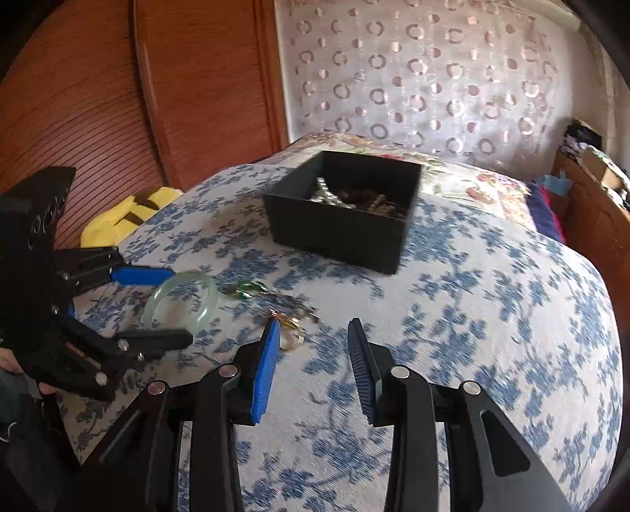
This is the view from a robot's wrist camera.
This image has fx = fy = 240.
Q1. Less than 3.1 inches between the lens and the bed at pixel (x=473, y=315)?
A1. No.

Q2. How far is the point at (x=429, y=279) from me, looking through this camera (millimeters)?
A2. ~193 millimeters.

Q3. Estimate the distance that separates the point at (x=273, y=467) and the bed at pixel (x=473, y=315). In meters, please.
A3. ~0.178 meters.

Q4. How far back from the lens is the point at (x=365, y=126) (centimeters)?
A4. ~182.4 centimeters.

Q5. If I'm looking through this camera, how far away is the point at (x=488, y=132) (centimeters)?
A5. ~131.3 centimeters.

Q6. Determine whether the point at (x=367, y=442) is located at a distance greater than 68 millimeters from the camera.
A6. Yes.

